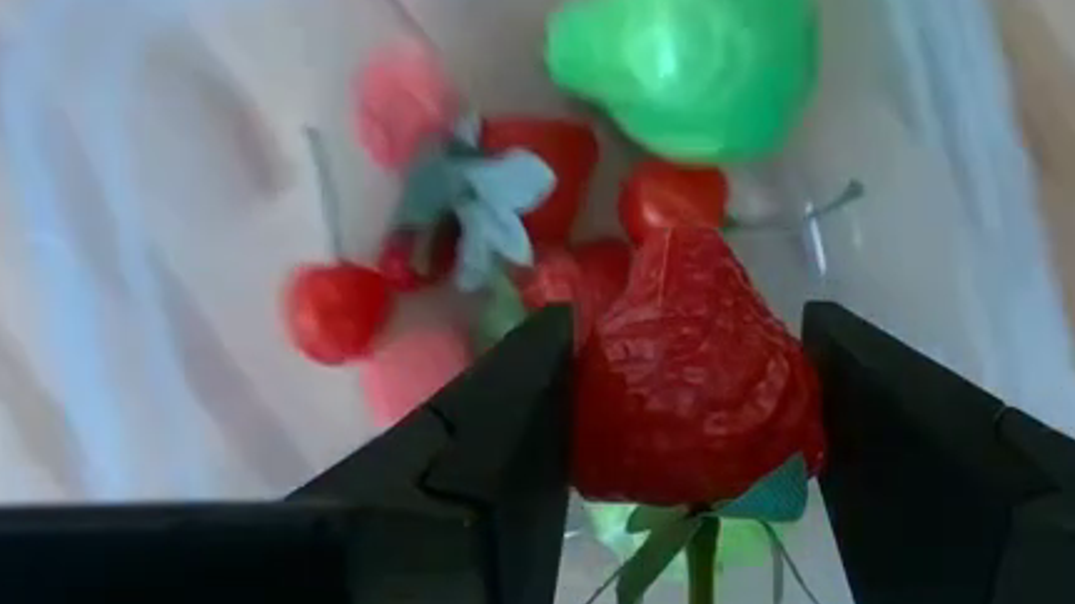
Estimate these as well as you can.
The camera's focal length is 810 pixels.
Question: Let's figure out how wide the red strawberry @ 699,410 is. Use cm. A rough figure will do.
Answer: 3 centimetres

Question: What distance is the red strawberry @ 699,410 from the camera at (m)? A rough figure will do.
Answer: 0.09 metres

